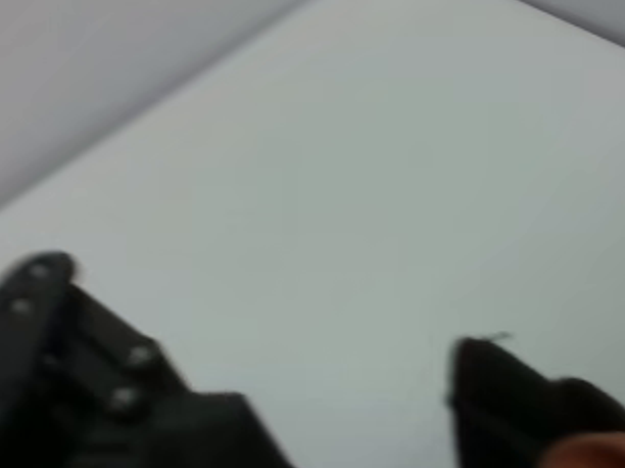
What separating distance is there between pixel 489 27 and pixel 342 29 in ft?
0.304

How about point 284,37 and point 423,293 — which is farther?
point 284,37

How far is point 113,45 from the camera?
0.735m

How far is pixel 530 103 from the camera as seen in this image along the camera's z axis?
23.69 inches

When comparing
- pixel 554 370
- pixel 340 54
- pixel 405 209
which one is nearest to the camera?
pixel 554 370

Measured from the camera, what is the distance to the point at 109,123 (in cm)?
75.1

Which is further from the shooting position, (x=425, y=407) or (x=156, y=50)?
(x=156, y=50)

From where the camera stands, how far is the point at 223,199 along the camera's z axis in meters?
0.633

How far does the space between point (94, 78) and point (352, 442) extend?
336 millimetres

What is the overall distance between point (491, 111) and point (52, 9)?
0.256m

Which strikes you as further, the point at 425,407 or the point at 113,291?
the point at 113,291

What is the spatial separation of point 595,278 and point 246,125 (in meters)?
0.243

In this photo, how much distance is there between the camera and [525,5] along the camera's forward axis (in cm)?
66.5

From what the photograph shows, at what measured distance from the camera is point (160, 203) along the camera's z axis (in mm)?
650

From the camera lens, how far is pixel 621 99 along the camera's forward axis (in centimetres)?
57.8

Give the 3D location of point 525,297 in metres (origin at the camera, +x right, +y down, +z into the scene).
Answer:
(0.088, 0.026, 0.507)

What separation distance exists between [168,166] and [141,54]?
104 mm

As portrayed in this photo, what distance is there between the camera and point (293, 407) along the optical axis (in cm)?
51.0

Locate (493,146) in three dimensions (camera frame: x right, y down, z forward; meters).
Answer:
(0.086, -0.042, 0.587)

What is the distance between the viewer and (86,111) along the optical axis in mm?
742

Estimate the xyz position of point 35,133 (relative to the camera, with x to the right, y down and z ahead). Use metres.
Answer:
(-0.157, -0.056, 0.731)

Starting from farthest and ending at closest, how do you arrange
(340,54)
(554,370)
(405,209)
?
(340,54) → (405,209) → (554,370)

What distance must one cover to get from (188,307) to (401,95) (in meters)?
0.161
